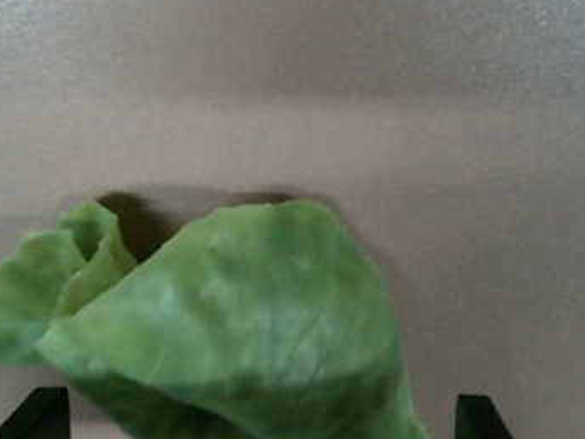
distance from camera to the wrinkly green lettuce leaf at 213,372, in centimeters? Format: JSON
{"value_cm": 13.6}
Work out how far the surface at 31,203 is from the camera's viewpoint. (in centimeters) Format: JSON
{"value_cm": 15.8}
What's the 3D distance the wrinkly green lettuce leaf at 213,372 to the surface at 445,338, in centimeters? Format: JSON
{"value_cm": 7.0}
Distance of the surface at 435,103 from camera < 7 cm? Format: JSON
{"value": false}
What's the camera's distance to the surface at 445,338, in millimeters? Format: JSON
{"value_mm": 177}
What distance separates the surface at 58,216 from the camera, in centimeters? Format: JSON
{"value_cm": 15.9}
